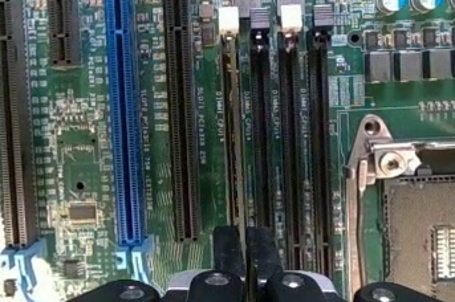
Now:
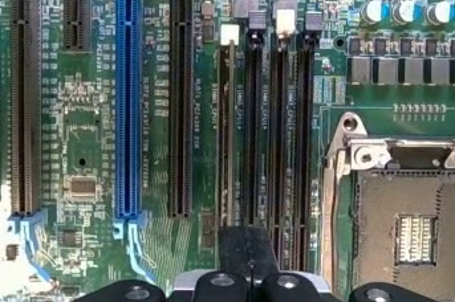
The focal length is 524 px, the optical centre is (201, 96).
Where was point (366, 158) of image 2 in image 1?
[393, 164]
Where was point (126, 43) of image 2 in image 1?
[118, 53]
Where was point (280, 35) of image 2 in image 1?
[287, 33]
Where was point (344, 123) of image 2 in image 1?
[365, 127]
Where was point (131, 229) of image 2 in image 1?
[135, 258]
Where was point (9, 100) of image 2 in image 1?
out of view
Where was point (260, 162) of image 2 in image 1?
[274, 175]
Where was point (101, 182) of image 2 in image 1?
[101, 206]
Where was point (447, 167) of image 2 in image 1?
out of view
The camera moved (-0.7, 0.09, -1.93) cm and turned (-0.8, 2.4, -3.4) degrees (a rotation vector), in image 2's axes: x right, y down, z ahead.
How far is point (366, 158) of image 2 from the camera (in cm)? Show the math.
Match in image 1: (393, 164)
Lens distortion: small
Corrected for the turn = (393, 164) rotated by (0.8, -2.4, 3.4) degrees = (364, 166)
Shift in y = 166 − 158 = 8 px, too small to triangulate
Estimated depth ≈ 20.9 cm
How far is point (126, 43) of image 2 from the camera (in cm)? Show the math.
Match in image 1: (118, 53)
Lens distortion: small
Corrected for the turn = (118, 53) rotated by (0.8, -2.4, 3.4) degrees = (98, 40)
Shift in x = 98 − 126 = -28 px
Pixels from centre = 98 − 201 = -103 px
Depth = (focal length × move right − pixels from centre × move ahead) ÷ shift = (524 × (-0.7) − (-103) × (-1.93)) ÷ (-28) = (-366.8 − 198.79) ÷ (-28) = -565.59 ÷ (-28) = 20.2 cm
